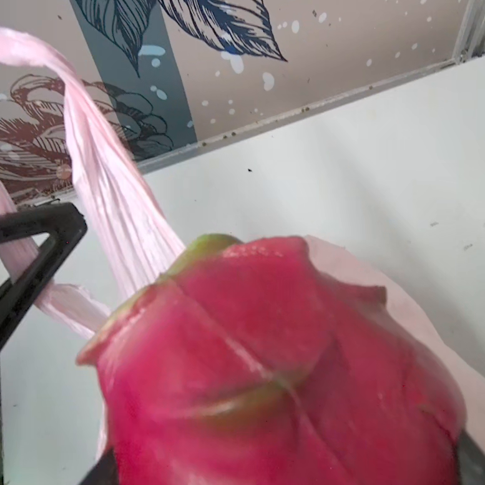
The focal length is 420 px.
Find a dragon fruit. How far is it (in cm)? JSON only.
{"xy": [286, 413], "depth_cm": 7.1}
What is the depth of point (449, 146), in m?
0.519
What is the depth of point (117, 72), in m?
0.476
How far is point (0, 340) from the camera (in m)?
0.180
